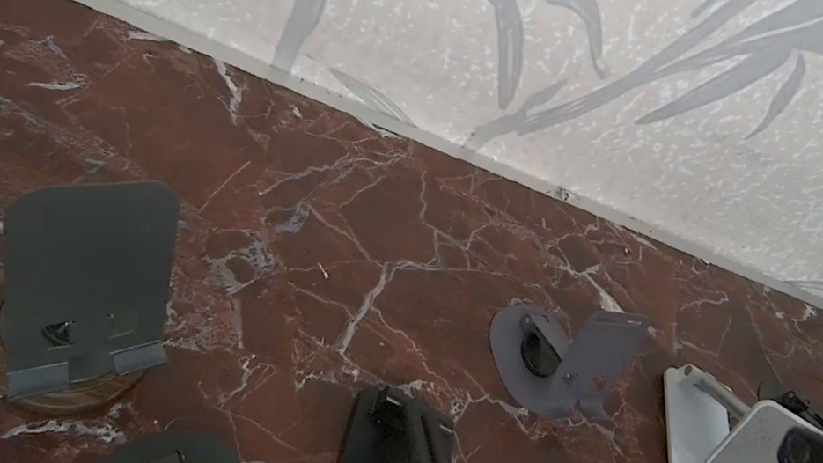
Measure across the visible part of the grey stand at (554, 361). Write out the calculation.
Physical size ~ 9.4 cm
Edges: (494, 356), (624, 368)
Size in the image = sqrt((624 - 494)**2 + (368 - 356)**2) = 131 px
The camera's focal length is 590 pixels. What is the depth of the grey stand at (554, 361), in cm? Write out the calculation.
Distance from the camera = focal length * physical size / size in the image = 590 * 9.4 / 131 = 42.3 cm
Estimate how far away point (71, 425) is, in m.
0.307
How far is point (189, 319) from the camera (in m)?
0.364
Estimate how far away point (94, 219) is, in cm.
25.5
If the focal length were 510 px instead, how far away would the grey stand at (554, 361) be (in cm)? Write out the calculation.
Distance from the camera = focal length * physical size / size in the image = 510 * 9.4 / 131 = 36.6 cm
